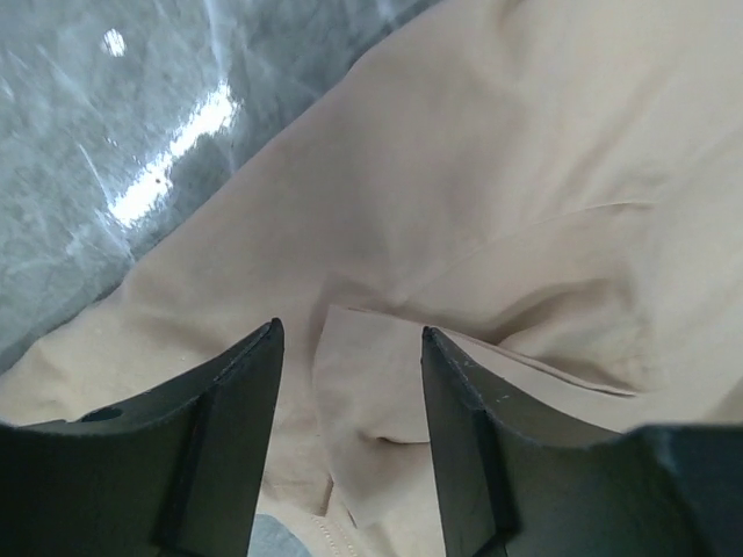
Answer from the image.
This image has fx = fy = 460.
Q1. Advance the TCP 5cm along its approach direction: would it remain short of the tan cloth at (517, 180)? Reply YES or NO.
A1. YES

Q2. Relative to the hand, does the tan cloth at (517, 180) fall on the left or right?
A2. right

